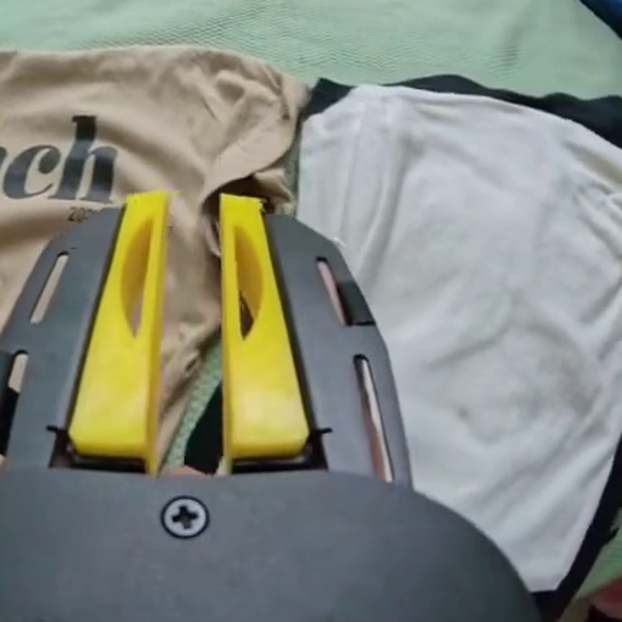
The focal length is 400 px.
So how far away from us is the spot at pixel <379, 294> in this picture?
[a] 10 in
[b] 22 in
[a] 10 in
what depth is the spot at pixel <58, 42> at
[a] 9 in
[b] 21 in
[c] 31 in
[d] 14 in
[d] 14 in
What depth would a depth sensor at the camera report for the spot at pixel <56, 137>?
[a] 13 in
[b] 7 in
[a] 13 in
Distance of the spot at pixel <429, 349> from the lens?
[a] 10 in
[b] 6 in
[a] 10 in
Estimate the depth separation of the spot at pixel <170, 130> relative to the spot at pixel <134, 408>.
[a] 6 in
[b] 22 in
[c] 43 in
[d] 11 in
[d] 11 in
